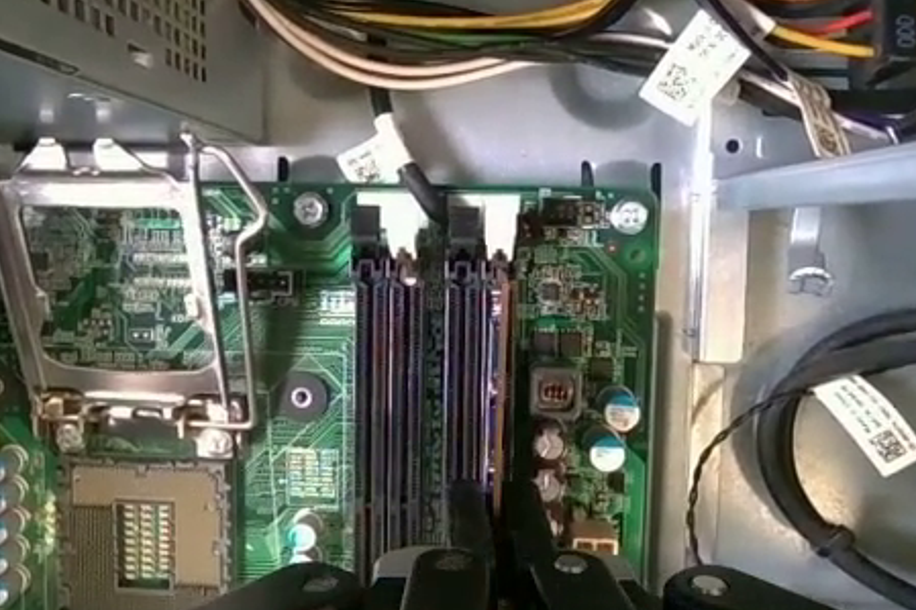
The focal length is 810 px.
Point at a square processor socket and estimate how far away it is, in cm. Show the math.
Position in the image: (143, 527)
Edge pixels: (62, 544), (229, 544)
Span in the image = 229 - 62 = 167 px
Physical span: about 4.1 cm
Distance from the camera = focal length * physical span / span in the image = 810 * 4.1 / 167 = 19.9 cm
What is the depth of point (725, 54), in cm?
15.1
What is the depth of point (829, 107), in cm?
15.4
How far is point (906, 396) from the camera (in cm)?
19.8
